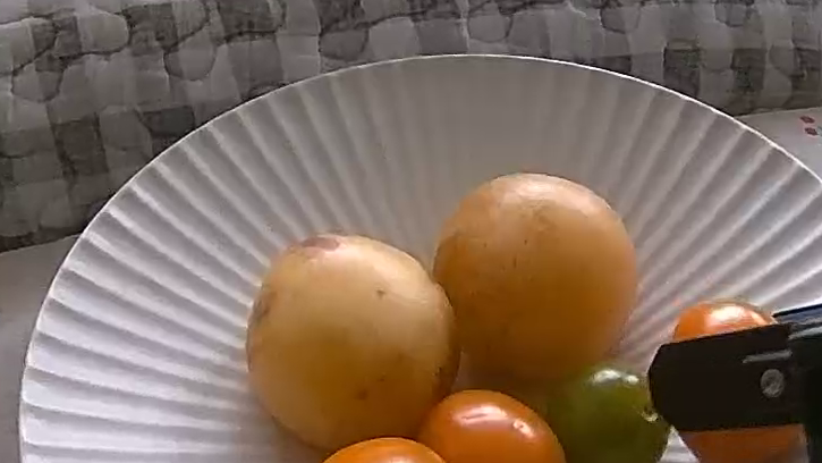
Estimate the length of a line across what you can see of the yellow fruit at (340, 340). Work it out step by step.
True size ≈ 4.7 cm
Endpoints: (247, 356), (453, 321)
Apparent size = √((453 − 247)² + (356 − 321)²) = 209 px
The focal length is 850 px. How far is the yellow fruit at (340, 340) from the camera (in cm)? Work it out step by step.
Distance from the camera = focal length × true size / apparent size = 850 × 4.7 / 209 = 19.1 cm
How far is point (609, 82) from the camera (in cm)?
24.3
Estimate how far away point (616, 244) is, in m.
0.195
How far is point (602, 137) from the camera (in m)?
0.240
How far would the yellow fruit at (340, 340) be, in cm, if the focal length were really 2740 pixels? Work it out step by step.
Distance from the camera = focal length × true size / apparent size = 2740 × 4.7 / 209 = 61.6 cm
